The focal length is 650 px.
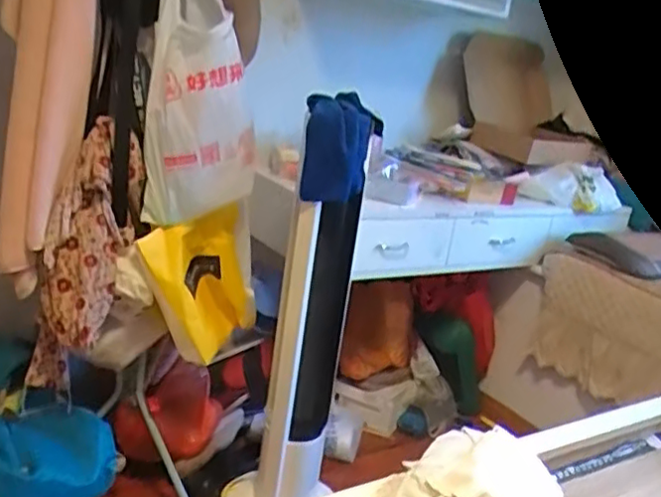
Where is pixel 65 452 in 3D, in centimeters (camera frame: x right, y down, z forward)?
(-56.1, 43.1, 138.1)

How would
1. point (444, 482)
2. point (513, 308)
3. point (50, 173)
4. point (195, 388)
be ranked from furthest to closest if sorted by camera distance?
1. point (513, 308)
2. point (195, 388)
3. point (50, 173)
4. point (444, 482)

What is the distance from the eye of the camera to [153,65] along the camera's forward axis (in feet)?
4.122

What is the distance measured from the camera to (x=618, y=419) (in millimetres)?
1392

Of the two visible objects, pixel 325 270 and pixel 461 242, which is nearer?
pixel 325 270

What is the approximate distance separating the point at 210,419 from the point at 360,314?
58.4 centimetres

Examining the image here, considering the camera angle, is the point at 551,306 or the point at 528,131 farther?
the point at 528,131

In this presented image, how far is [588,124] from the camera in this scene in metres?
2.546

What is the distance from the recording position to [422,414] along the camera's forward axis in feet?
7.280

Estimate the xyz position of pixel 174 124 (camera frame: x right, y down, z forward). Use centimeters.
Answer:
(-30.9, -24.4, 129.2)

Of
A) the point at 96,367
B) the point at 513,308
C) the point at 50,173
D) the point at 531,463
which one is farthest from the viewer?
the point at 513,308

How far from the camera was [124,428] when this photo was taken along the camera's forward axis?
166.0 centimetres

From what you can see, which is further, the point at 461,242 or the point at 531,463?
the point at 461,242

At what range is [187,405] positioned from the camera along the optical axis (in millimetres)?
1694

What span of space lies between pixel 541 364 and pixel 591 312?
0.240 metres

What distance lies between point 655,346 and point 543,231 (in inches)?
17.35

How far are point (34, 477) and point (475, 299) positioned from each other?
1401 mm

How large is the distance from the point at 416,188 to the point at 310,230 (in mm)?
571

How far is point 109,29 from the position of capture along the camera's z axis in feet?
4.144

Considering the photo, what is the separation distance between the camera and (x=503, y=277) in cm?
211.0

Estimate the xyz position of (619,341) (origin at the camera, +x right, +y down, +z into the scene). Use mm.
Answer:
(811, 260, 1832)

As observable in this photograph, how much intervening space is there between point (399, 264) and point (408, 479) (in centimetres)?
81.7

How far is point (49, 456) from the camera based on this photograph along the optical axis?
1.356 meters
